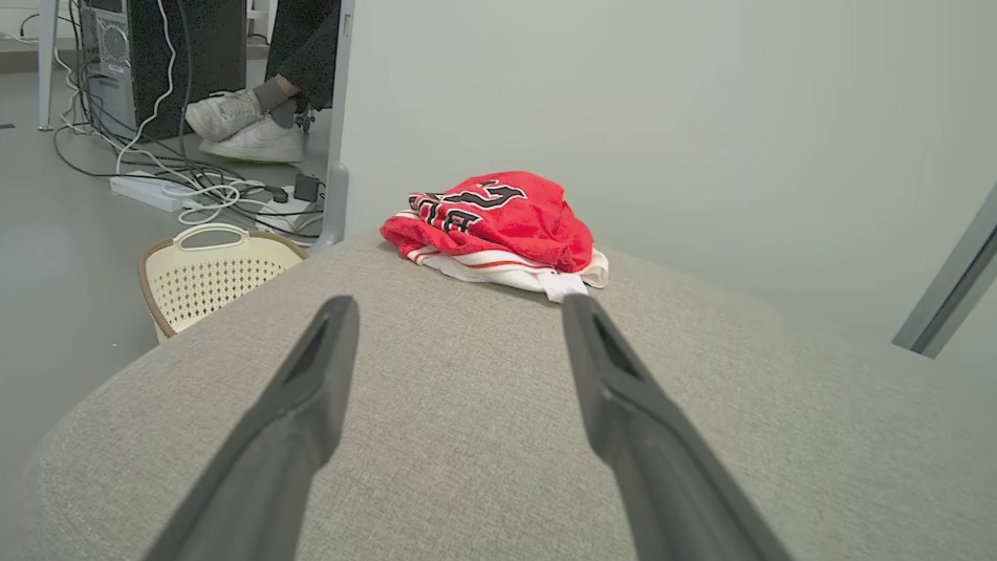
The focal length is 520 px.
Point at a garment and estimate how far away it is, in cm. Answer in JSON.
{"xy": [494, 231], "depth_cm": 41.6}
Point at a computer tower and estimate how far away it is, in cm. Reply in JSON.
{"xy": [125, 52], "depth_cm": 131.4}
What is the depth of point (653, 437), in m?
0.07
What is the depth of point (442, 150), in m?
0.90
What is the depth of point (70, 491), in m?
0.23
